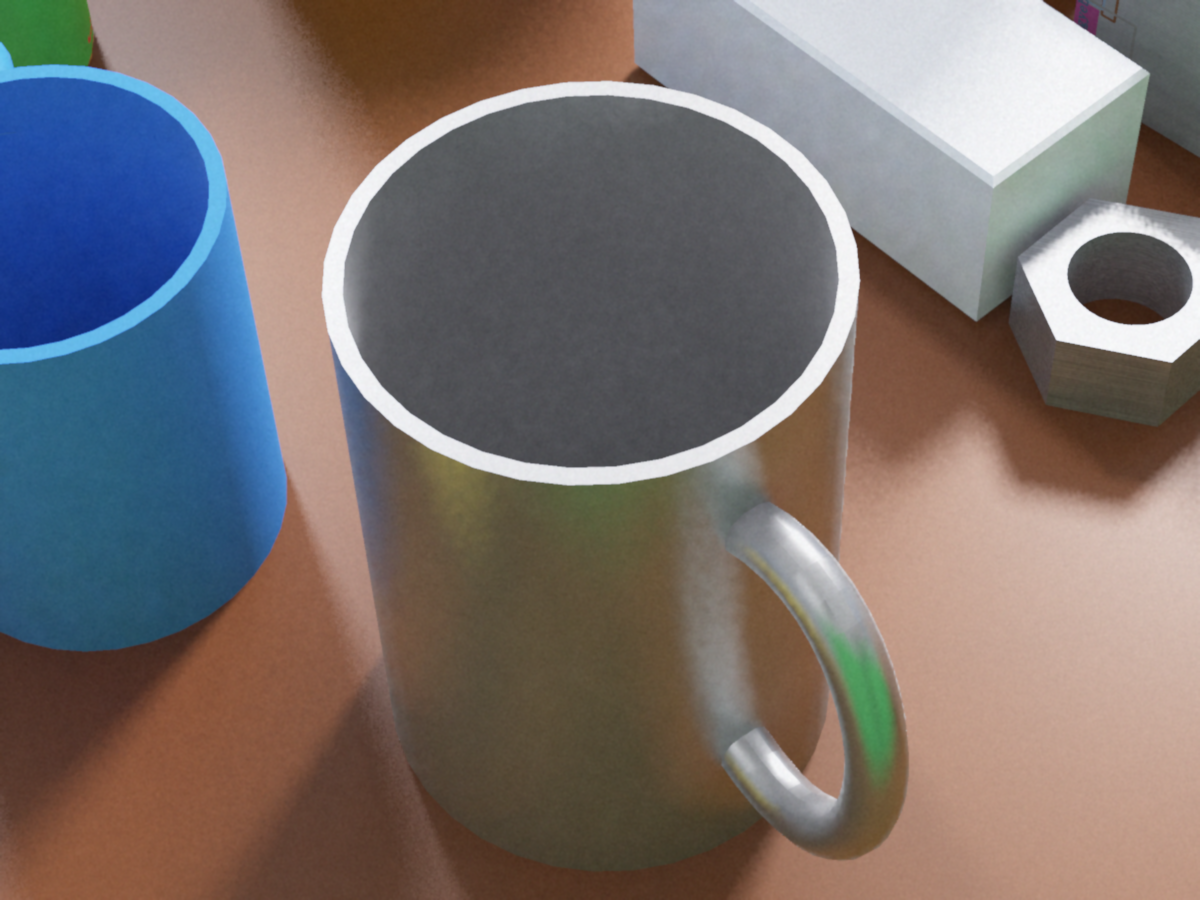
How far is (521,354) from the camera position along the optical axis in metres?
0.48

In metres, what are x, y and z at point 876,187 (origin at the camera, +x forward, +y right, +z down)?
(0.545, 0.056, -0.053)

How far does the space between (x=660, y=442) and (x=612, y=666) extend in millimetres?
88

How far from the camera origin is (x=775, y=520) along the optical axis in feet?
1.30

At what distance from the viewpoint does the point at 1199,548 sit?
20.08 inches

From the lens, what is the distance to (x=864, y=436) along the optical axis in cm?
52.9

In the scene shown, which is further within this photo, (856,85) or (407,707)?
(856,85)

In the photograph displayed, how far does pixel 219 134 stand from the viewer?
58.5 centimetres

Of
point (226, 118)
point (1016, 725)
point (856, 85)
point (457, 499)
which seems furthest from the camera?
point (226, 118)

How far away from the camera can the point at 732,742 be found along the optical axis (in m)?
0.45

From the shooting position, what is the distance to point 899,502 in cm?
51.9

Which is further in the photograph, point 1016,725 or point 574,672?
point 1016,725

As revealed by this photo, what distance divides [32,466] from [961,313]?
19.6cm

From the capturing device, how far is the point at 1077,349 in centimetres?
51.7

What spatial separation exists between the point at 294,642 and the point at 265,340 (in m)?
0.07

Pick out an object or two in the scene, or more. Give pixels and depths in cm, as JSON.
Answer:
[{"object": "mug", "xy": [632, 586], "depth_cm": 40.2}]

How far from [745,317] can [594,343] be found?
0.03 metres

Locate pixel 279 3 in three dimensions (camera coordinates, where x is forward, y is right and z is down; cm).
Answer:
(61.0, -7.3, -10.2)
